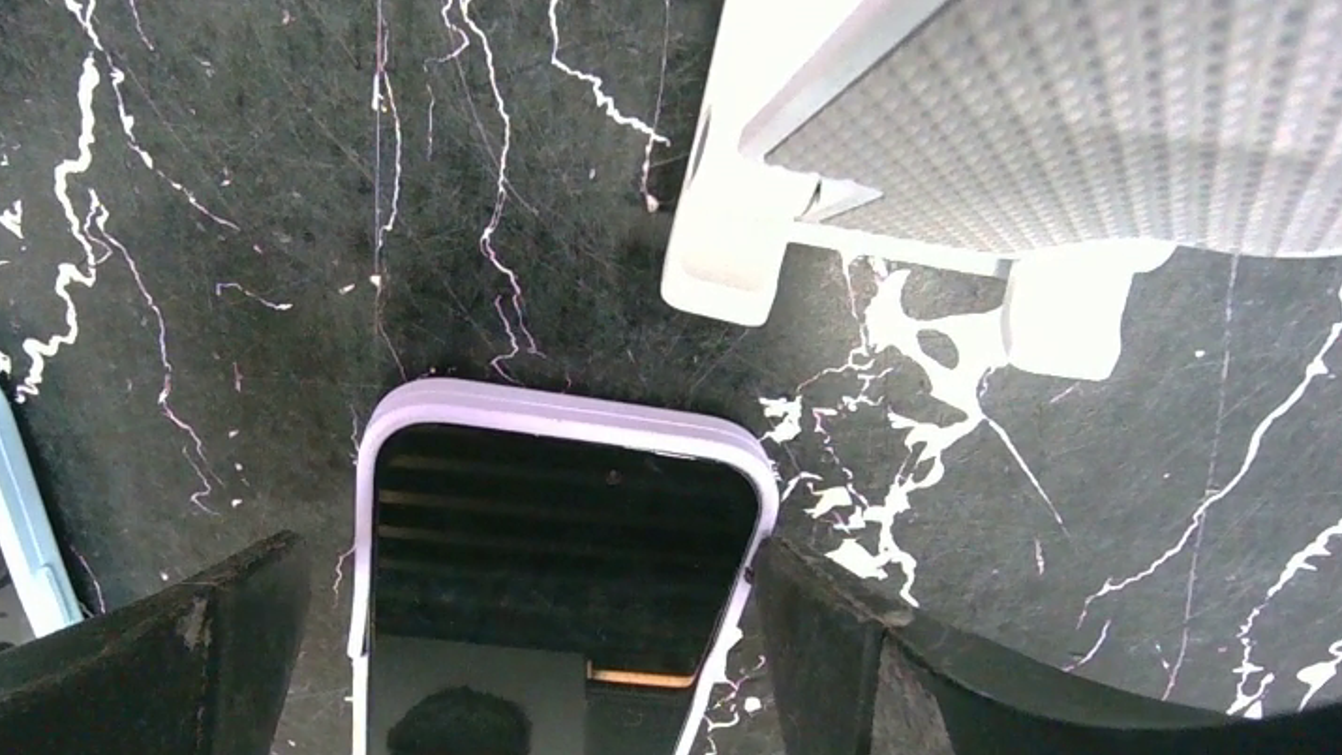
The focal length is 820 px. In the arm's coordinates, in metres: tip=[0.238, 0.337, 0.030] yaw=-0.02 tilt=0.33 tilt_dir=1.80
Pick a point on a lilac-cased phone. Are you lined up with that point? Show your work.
Lilac-cased phone: at (554, 635)
Where the gripper would land: (531, 538)
Gap right in the picture ≈ 0.004 m
Gap up in the picture ≈ -0.026 m
Picture right, in the arm's axes = (cos(yaw), sin(yaw)) = (cos(-0.02), sin(-0.02)) = (1.000, -0.020)
Picture up, in the arm's axes = (-sin(yaw), cos(yaw)) = (0.020, 1.000)
Move = gap right · picture right + gap up · picture up = 0.004 · (1.000, -0.020) + (-0.026) · (0.020, 1.000) = (0.003, -0.026) m
Target = tip + move = (0.238, 0.337) + (0.003, -0.026) = (0.241, 0.311) m
Length of the move = √(0.003² + (-0.026)²) = 0.026 m
Lined up (within 0.02 m)? 0.026 ≥ 0.02, so no
